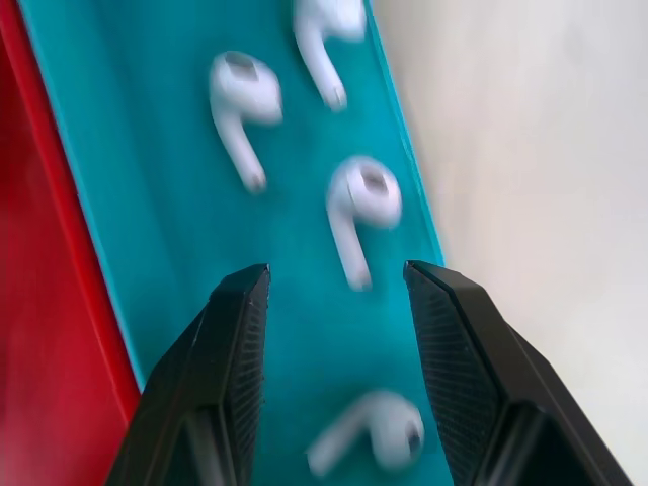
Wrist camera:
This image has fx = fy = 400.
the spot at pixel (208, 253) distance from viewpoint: 4.3 inches.
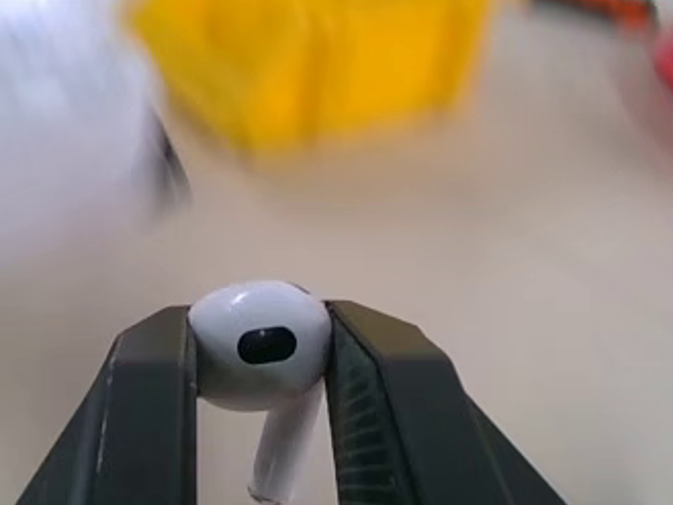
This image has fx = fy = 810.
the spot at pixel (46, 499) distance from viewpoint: 2.4 inches.
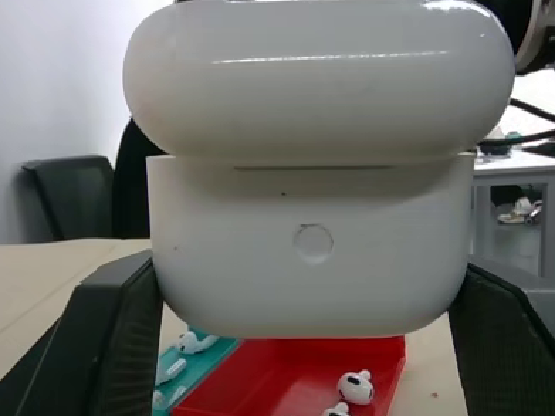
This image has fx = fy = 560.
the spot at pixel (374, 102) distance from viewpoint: 2.8 inches.
